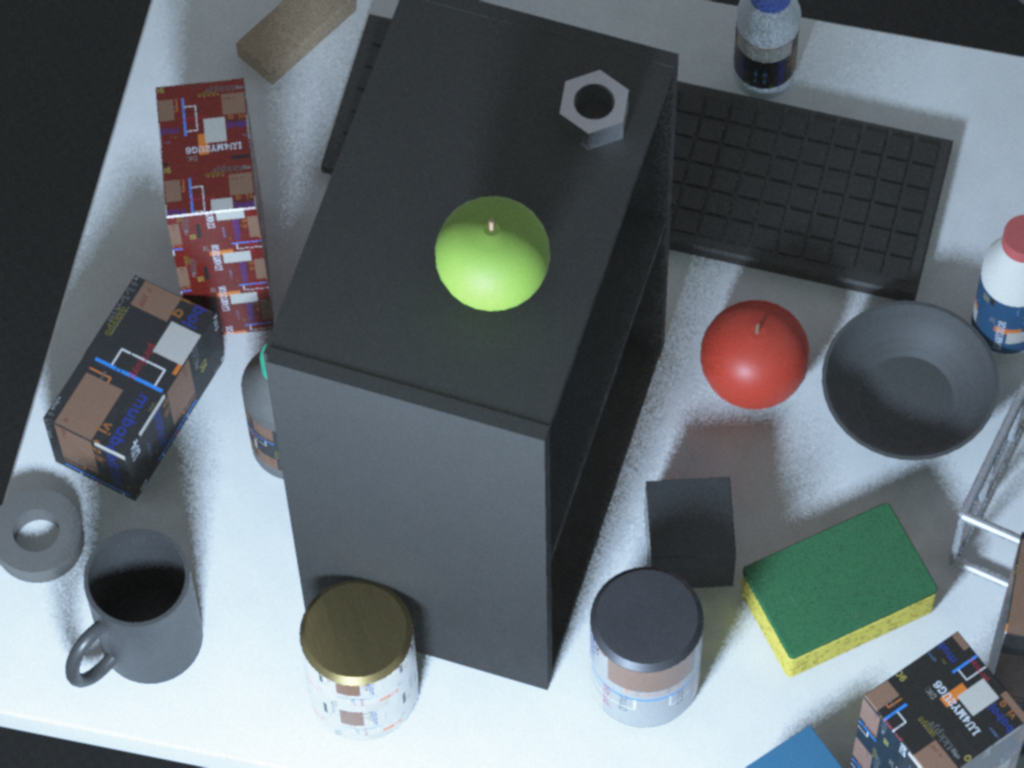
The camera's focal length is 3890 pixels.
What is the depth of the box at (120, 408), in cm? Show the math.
Physical span ~ 14.1 cm
Opposite edges: (80, 473), (188, 301)
Span in pixels = sqrt((188 - 80)**2 + (473 - 301)**2) = 203 px
Distance = focal length * physical span / span in pixels = 3890 * 14.1 / 203 = 270.2 cm
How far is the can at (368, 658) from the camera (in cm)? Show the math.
Physical span ~ 7.3 cm
Opposite edges: (304, 665), (415, 654)
Span in pixels = sqrt((415 - 304)**2 + (665 - 654)**2) = 112 px
Distance = focal length * physical span / span in pixels = 3890 * 7.3 / 112 = 253.5 cm
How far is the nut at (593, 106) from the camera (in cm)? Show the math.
Physical span ~ 4.8 cm
Opposite edges: (587, 148), (600, 70)
Span in pixels = sqrt((600 - 587)**2 + (148 - 70)**2) = 79 px
Distance = focal length * physical span / span in pixels = 3890 * 4.8 / 79 = 236.4 cm
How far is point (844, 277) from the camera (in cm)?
273.4
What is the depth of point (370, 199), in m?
2.33
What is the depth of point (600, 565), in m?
2.66
